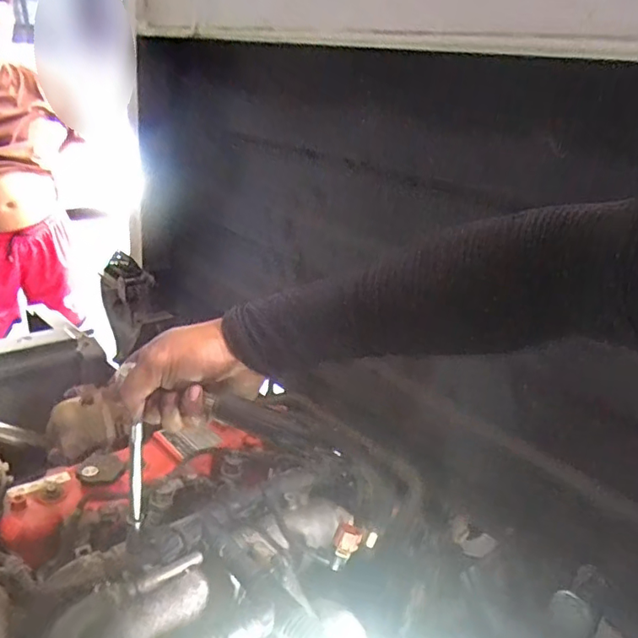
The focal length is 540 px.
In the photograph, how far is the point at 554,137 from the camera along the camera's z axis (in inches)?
29.54

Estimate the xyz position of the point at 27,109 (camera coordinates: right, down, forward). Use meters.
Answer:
(-0.905, -0.651, 1.669)

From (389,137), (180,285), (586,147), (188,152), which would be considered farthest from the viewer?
(180,285)

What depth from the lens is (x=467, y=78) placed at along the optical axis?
71.6 centimetres

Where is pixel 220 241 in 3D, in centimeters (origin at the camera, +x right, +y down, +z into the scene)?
(-24.0, -18.9, 131.3)

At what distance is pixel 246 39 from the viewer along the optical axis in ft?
3.208

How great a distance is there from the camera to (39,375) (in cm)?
99.3

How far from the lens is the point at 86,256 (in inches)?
74.12

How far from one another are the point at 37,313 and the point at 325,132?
79.6 centimetres

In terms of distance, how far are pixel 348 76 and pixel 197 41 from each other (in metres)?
0.399

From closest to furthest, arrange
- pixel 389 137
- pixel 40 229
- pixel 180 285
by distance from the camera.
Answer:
pixel 389 137 < pixel 180 285 < pixel 40 229

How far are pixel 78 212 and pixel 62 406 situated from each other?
117.7 cm

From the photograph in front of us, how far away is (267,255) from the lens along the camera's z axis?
1273 millimetres

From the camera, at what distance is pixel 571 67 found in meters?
0.604

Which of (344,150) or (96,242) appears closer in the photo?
(344,150)

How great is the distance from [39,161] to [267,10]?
3.428 ft

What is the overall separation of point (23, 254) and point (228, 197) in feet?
3.018

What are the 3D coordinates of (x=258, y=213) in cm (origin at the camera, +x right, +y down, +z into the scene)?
(-14.0, -24.3, 124.4)

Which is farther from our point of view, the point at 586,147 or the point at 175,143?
the point at 175,143

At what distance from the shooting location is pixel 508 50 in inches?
25.05

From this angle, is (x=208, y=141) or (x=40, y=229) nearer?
(x=208, y=141)

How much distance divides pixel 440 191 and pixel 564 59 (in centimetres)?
29.8

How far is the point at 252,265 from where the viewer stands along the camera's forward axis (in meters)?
1.315
